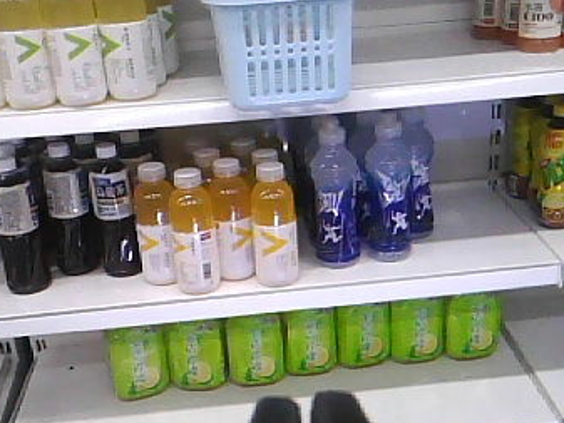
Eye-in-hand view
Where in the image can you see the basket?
[283, 24]
